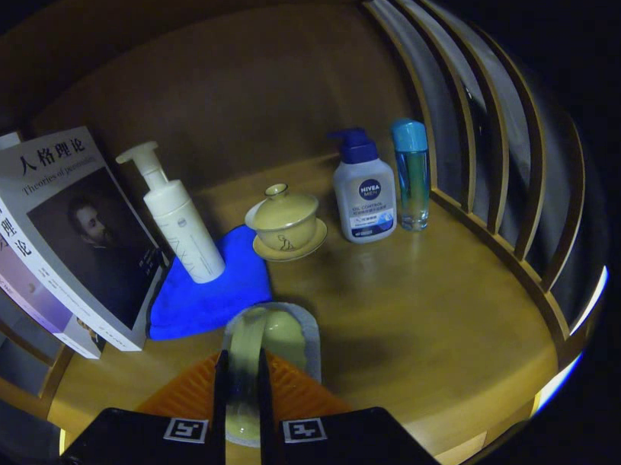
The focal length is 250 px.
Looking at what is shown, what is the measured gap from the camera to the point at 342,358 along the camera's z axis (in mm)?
165

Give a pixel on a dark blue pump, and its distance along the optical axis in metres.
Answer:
(360,150), 0.217 metres

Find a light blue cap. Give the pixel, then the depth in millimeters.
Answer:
(409, 135), 205 millimeters

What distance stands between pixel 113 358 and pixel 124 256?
137mm

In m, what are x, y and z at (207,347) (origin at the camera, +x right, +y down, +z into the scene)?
(-0.087, 0.118, 0.186)

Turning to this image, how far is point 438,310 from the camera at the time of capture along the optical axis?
0.18m

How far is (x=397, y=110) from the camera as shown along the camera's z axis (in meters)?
0.27

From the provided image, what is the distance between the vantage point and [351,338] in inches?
7.08

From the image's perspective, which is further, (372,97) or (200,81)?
(372,97)

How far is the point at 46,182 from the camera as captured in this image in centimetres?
11.8

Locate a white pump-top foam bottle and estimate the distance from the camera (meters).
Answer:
[177, 214], 0.205 meters

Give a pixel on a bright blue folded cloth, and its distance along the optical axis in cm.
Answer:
(211, 294), 21.8 cm

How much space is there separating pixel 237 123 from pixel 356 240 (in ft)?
0.66

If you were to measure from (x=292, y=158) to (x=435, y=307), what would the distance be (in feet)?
0.79

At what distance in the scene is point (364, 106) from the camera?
0.27 m

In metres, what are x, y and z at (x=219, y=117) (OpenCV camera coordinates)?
(-0.095, -0.156, 0.247)

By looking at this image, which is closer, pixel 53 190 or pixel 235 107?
pixel 53 190

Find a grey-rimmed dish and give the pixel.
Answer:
(266,336)

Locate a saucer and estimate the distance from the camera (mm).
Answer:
(292,256), 261 mm

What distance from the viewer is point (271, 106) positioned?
25.2 cm

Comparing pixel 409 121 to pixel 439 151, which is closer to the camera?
pixel 409 121

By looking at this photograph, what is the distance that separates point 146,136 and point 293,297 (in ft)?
0.90

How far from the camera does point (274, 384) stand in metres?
0.10
